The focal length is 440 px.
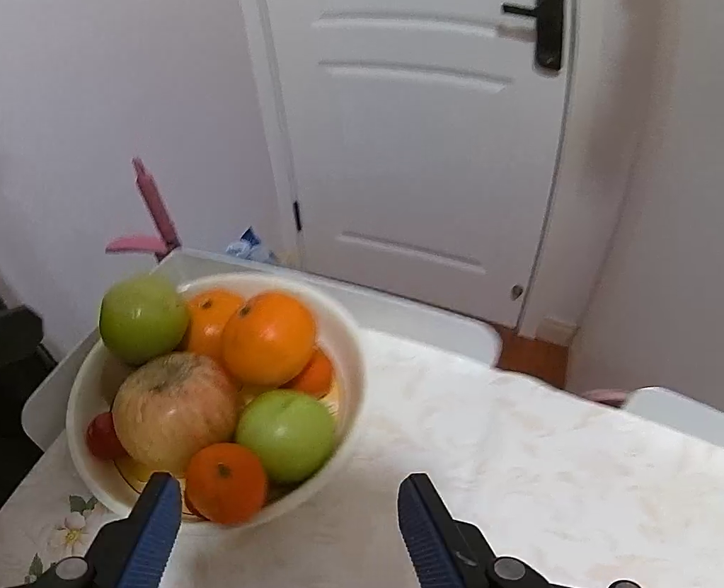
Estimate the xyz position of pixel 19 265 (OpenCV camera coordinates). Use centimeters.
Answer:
(-57.3, -7.7, 57.6)

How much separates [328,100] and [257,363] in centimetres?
104.5

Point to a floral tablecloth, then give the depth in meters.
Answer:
(533, 492), 0.225 meters

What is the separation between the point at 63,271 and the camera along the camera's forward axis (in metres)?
0.673

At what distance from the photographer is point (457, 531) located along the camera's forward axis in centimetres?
8.3

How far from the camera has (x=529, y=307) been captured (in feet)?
4.211

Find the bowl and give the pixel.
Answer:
(353, 379)

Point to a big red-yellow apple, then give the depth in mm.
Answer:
[173,411], 190 mm

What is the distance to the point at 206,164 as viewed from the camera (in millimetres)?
1010

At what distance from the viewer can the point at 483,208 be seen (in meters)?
1.143

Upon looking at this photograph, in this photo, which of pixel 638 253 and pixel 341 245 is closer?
pixel 638 253

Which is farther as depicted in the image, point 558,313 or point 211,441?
point 558,313

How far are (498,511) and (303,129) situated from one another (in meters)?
1.158

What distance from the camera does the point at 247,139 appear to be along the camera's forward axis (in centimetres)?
114.3

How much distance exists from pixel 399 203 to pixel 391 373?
3.298ft

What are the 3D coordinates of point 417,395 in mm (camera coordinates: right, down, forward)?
(37, 65, 278)

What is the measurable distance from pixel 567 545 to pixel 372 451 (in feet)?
0.438

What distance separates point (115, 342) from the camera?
0.728ft

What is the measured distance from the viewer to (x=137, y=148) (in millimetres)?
787

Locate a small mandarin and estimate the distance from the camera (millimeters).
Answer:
[226, 482], 172 millimeters

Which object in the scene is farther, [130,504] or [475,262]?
[475,262]
